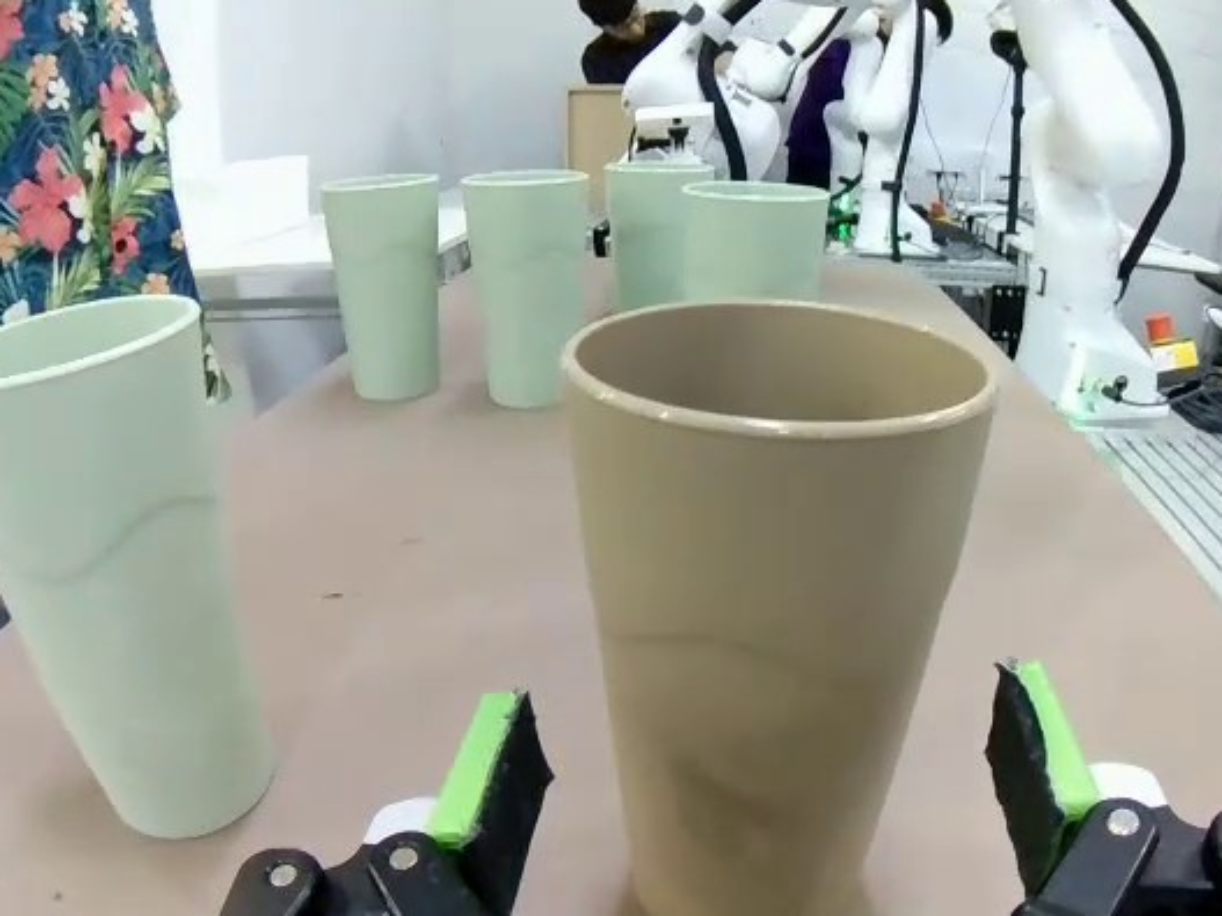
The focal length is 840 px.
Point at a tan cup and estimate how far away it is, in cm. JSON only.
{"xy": [775, 594], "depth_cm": 14.2}
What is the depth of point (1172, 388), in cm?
104.2
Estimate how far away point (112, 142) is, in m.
0.608
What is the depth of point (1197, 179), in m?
3.391
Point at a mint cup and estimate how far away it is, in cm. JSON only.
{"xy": [96, 571], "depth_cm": 17.7}
